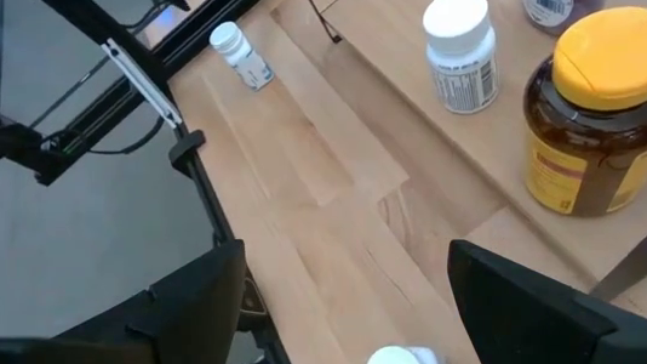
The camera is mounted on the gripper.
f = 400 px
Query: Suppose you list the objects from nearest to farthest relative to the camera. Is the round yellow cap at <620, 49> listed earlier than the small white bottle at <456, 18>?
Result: yes
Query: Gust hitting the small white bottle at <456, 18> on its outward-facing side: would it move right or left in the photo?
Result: left
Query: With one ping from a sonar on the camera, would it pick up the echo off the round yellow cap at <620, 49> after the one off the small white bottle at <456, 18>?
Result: no
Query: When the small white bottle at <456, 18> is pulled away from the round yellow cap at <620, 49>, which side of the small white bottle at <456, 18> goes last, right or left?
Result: right
